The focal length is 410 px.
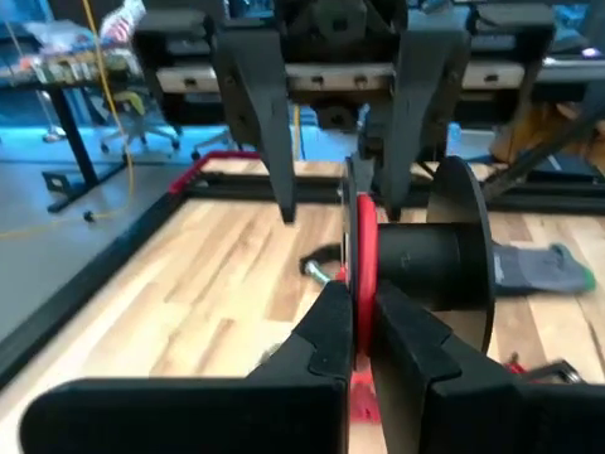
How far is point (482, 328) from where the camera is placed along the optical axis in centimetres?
12.2

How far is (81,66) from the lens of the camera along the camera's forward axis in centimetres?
207.1

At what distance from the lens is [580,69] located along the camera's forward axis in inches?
32.62

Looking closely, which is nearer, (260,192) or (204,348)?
(204,348)

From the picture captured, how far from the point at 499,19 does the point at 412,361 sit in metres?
0.165

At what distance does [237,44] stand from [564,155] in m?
0.726

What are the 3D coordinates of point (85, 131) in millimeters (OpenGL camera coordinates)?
(-2016, 883, -3829)

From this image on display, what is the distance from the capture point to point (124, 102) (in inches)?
129.38

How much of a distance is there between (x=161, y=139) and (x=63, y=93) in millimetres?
1091

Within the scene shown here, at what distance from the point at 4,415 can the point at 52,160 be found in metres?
3.668

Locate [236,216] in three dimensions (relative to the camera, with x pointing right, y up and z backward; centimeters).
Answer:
(-11.1, 1.8, -69.1)

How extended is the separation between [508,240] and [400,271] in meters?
0.496

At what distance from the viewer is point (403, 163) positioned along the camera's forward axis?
0.150 metres

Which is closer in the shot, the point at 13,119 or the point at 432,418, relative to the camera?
the point at 432,418

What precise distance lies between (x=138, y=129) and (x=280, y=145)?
3647 mm

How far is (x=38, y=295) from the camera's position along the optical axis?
1.927 m

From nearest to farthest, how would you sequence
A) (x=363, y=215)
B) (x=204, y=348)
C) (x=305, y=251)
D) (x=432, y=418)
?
1. (x=432, y=418)
2. (x=363, y=215)
3. (x=204, y=348)
4. (x=305, y=251)

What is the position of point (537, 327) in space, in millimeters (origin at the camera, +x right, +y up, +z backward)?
(250, -107, -424)

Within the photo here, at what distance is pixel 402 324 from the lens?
0.076 m

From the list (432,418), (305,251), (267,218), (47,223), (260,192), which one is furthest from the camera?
(47,223)

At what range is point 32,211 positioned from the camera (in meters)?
2.699

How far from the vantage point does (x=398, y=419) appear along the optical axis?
7.1 centimetres
